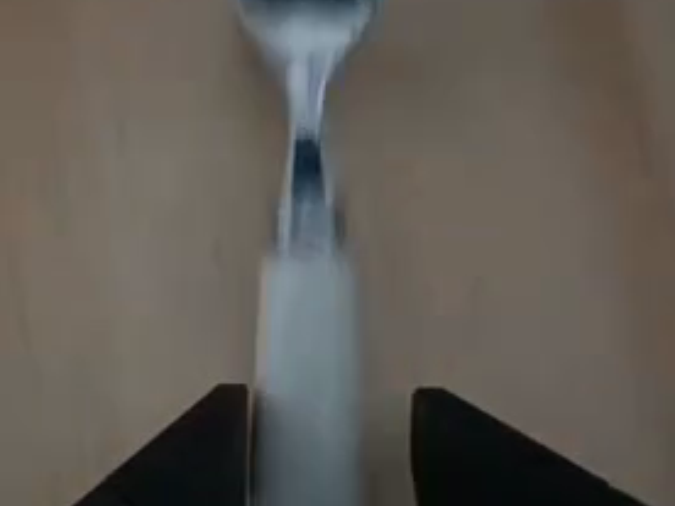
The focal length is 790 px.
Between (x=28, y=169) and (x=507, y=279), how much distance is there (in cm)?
7.8

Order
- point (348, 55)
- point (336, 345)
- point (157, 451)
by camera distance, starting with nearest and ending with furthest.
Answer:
point (157, 451) → point (336, 345) → point (348, 55)

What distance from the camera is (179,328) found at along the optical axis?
0.389ft

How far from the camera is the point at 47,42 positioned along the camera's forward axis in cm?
13.3

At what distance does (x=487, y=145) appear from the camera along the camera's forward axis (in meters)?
0.134

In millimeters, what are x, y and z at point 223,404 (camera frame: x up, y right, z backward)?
(-19, -14, -95)

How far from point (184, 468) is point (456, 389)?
55mm

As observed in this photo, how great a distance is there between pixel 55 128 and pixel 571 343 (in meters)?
0.089

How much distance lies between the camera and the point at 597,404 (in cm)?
12.1

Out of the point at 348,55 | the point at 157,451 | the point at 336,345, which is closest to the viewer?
the point at 157,451

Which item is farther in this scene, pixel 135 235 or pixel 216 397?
pixel 135 235

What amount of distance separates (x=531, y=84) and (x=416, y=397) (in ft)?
0.206

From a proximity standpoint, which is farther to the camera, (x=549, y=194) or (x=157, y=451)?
(x=549, y=194)

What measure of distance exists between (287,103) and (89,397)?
0.188ft

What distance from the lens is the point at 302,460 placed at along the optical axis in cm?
11.0

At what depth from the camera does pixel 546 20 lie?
0.471 feet

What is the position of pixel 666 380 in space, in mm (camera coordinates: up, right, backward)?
(-20, 50, -124)

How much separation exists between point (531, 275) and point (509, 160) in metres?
0.020

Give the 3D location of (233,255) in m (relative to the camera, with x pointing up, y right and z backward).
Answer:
(0.000, -0.016, -0.124)

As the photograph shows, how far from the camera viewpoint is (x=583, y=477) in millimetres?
78

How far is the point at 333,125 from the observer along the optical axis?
0.133m

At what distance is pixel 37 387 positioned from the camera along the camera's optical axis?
113 millimetres

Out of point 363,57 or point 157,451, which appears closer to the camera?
point 157,451
